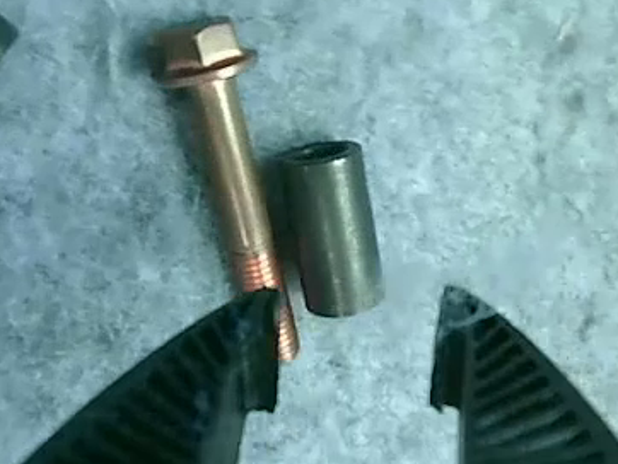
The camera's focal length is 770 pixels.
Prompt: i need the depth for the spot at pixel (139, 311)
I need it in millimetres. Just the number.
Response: 163

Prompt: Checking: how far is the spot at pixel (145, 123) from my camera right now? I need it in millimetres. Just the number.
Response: 153

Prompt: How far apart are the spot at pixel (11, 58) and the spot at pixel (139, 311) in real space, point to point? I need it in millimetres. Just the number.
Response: 56

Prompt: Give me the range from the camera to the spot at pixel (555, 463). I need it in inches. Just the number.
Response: 3.5

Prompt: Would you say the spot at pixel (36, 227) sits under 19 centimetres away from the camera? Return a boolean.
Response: True

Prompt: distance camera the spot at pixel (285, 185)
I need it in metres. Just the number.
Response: 0.157

